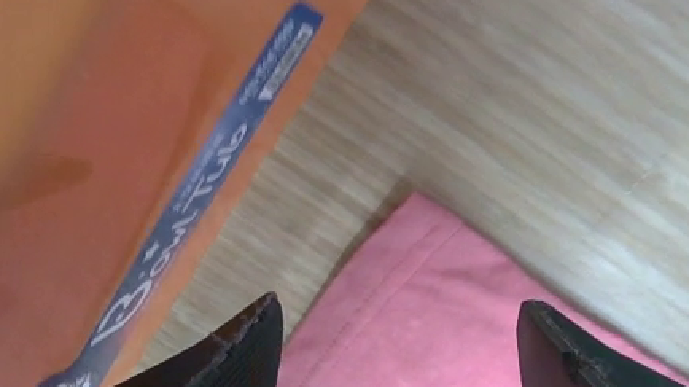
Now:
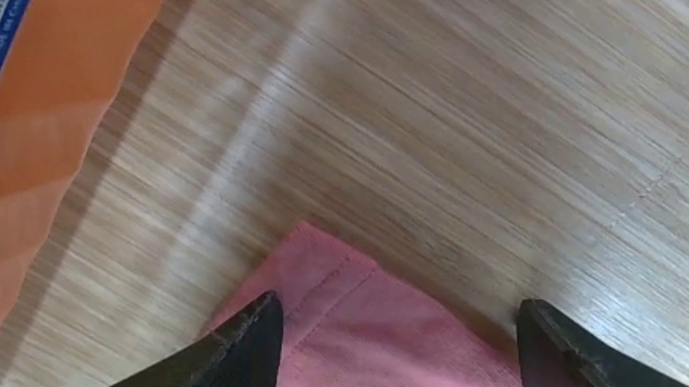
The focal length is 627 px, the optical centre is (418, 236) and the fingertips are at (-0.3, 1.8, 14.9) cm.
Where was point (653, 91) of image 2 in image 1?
[645, 108]
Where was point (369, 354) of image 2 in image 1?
[453, 290]
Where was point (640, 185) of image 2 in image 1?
[638, 173]
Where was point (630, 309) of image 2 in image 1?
[634, 261]
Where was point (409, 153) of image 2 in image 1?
[485, 149]
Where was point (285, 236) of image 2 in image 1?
[399, 206]
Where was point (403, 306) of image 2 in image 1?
[478, 254]
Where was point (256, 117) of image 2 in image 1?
[385, 125]
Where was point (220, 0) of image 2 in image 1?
[366, 49]
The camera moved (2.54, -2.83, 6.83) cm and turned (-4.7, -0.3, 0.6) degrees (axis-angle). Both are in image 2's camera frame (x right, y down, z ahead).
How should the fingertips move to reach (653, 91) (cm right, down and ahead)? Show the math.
Match in image 1: (645, 108)
Lens distortion: small
Corrected for the turn = (645, 108) rotated by (4.7, 0.3, -0.6) degrees = (652, 51)
Parallax in y = 51 − 91 = -40 px
Pixels from centre = 51 − 236 = -185 px
Depth = (focal length × move down − pixels from centre × move ahead) ÷ parallax = (627 × (-2.83) − (-185) × 6.83) ÷ (-40) = (-1774.41 − (-1263.55)) ÷ (-40) = -510.86 ÷ (-40) = 12.8 cm
Right of the camera = (x − centre x) × depth ÷ focal length = (653 − 418) × 12.8 ÷ 627 = 4.8 cm
Down from the camera = (y − centre y) × depth ÷ focal length = (91 − 236) × 12.8 ÷ 627 = -3.0 cm
From the fingertips = (right, down, depth) − fingertips = (4.8, -3.0, 12.8) − (-0.3, 1.8, 14.9) = (5.1, -4.8, -2.1) cm
Is that point where the fingertips would close? no
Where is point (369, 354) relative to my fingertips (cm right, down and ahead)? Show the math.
Match in image 1: (453, 290)
Lens distortion: small
Corrected for the turn = (453, 290) rotated by (4.7, 0.3, -0.6) degrees = (456, 238)
Parallax in y = 238 − 354 = -116 px
Pixels from centre = 238 − 236 = 2 px
Depth = (focal length × move down − pixels from centre × move ahead) ÷ parallax = (627 × (-2.83) − 2 × 6.83) ÷ (-116) = (-1774.41 − 13.66) ÷ (-116) = -1788.07 ÷ (-116) = 15.4 cm
Right of the camera = (x − centre x) × depth ÷ focal length = (369 − 418) × 15.4 ÷ 627 = -1.2 cm
Down from the camera = (y − centre y) × depth ÷ focal length = (354 − 236) × 15.4 ÷ 627 = 2.9 cm
From the fingertips = (right, down, depth) − fingertips = (-1.2, 2.9, 15.4) − (-0.3, 1.8, 14.9) = (-0.9, 1.1, 0.5) cm
Is that point where the fingertips would close? yes
